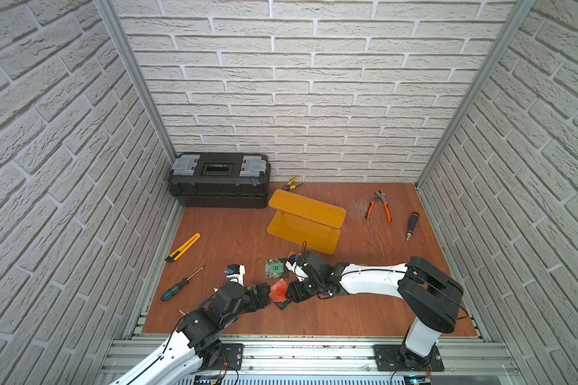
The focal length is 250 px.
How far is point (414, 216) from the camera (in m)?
1.09
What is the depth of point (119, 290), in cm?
80.0
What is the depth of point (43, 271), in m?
0.55
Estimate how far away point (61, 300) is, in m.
0.59
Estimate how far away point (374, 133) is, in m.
1.06
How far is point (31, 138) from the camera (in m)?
0.51
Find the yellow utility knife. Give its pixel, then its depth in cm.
(174, 256), 96.1 cm
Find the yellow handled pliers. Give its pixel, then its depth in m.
(288, 186), 1.211 m
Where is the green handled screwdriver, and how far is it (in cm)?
(170, 292), 85.8 cm
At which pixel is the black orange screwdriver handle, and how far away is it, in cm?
(414, 219), 107.8 cm
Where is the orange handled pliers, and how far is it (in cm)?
(380, 195), 116.7 cm
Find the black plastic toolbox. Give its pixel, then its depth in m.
(206, 179), 1.007 m
